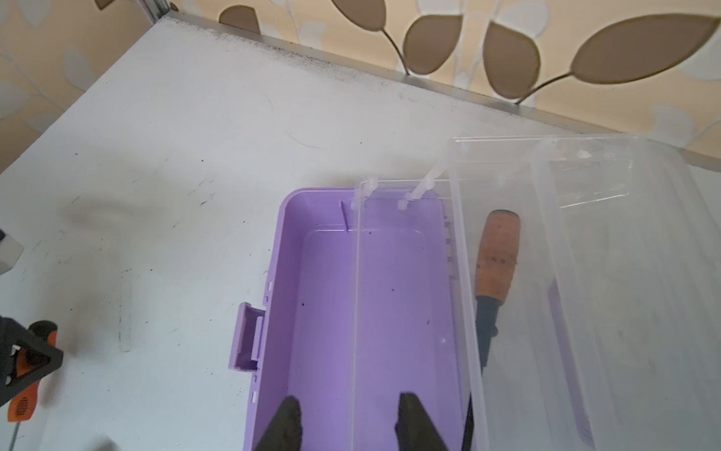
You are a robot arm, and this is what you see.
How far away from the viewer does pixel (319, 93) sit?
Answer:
~47.7 cm.
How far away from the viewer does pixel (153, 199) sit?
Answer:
~41.6 cm.
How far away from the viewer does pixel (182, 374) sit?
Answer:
~32.0 cm.
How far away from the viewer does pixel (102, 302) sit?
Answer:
~35.8 cm.
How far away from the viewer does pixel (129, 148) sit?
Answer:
~45.7 cm.
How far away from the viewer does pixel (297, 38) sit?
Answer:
~54.7 cm.
